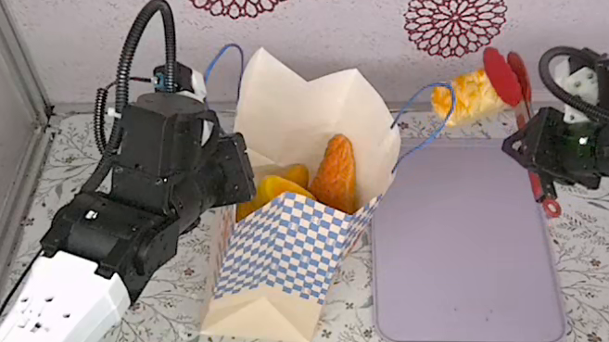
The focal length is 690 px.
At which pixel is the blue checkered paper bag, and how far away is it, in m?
(279, 262), 0.845 m
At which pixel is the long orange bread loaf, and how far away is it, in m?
(335, 184), 0.934 m
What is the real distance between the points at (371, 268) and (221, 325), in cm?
23.6
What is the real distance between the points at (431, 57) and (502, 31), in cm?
12.9
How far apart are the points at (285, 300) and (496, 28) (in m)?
0.60
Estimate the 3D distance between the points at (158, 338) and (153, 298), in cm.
6.4
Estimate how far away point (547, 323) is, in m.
0.97
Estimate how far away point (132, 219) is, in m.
0.53
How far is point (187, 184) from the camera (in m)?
0.61
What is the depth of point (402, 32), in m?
1.18
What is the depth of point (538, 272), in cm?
101.9
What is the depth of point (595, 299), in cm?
100.0
